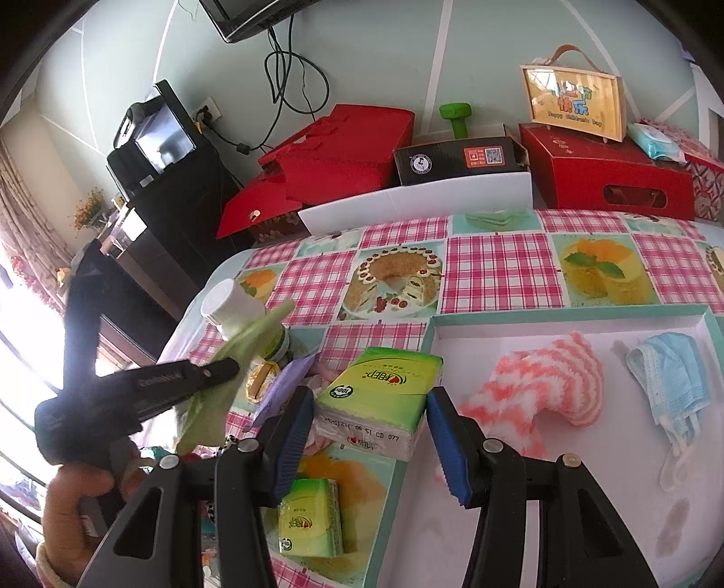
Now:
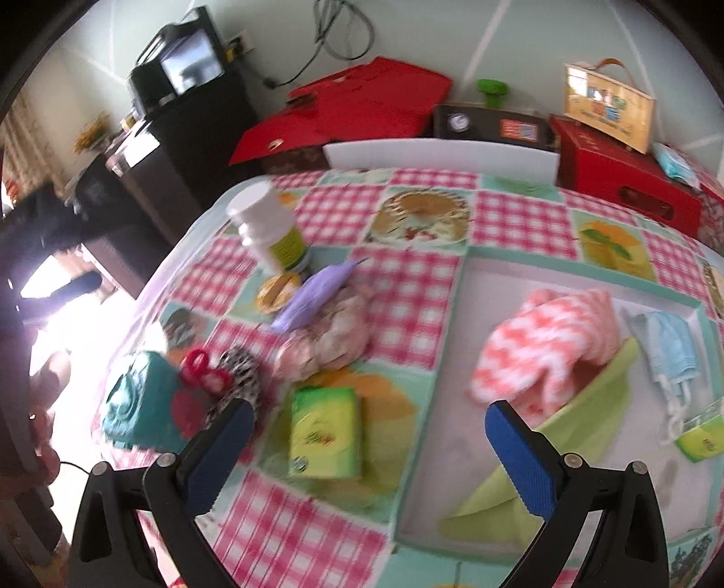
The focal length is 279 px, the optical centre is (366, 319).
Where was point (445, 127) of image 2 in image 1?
[408, 172]
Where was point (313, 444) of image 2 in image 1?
[295, 527]
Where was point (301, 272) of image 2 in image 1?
[280, 360]
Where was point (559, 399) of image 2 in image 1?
hidden
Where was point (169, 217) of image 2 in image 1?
[171, 293]
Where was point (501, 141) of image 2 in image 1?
[468, 173]
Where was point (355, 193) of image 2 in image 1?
[329, 263]
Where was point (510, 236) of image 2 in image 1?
[484, 286]
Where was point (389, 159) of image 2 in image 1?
[360, 217]
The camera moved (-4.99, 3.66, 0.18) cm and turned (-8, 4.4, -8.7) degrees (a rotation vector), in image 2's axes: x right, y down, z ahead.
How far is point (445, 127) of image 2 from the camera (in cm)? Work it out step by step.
In image 1: (408, 172)
Lens distortion: too large to triangulate
Depth ≈ 33.9 cm
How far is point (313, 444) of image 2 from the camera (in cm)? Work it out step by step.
In image 1: (295, 527)
Lens distortion: too large to triangulate
Depth ≈ 16.7 cm
